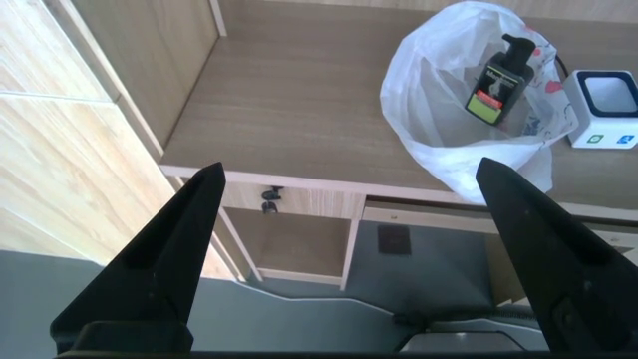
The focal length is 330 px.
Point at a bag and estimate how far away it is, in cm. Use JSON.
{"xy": [439, 150], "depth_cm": 40.1}
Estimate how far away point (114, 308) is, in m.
0.072
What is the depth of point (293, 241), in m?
1.027
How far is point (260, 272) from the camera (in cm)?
104.0
